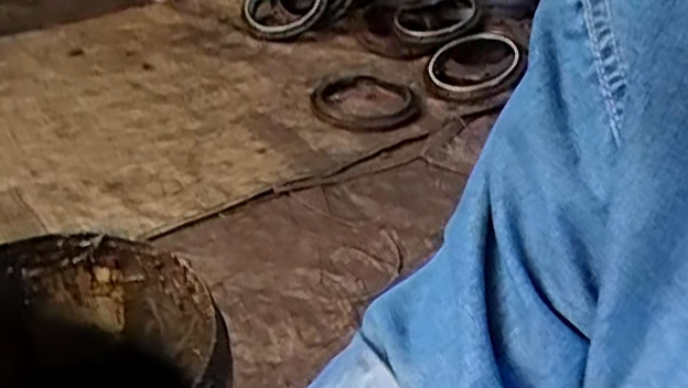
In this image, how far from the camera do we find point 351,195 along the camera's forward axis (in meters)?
1.23

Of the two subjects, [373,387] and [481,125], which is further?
[481,125]

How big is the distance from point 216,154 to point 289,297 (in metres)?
0.32

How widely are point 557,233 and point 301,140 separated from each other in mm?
1086

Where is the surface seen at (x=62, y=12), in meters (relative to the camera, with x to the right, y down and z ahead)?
(-0.459, -0.295, 1.192)

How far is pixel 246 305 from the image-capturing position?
100.0 cm

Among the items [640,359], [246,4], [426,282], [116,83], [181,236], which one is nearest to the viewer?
[640,359]

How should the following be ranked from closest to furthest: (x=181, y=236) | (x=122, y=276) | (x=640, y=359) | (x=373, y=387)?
(x=640, y=359) < (x=373, y=387) < (x=122, y=276) < (x=181, y=236)

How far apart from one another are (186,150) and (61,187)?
0.23 meters

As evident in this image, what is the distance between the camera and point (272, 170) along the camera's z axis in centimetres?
123.0

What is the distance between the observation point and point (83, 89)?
3.914 feet

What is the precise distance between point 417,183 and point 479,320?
3.410 feet

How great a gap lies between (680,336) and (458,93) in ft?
4.43

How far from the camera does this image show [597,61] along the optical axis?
248mm

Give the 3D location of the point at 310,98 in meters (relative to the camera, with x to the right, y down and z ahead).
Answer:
(-0.070, -0.197, 1.513)

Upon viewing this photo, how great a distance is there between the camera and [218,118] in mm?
1295

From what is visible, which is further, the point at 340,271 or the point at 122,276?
the point at 340,271

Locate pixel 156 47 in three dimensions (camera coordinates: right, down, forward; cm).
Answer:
(-34.7, -27.0, 135.1)

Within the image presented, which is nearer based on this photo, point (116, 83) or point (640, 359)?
point (640, 359)

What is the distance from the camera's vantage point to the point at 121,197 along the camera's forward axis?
43.05 inches

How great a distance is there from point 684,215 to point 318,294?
83.5 cm

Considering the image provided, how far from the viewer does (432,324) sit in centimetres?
30.0

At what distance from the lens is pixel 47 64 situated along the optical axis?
1212mm
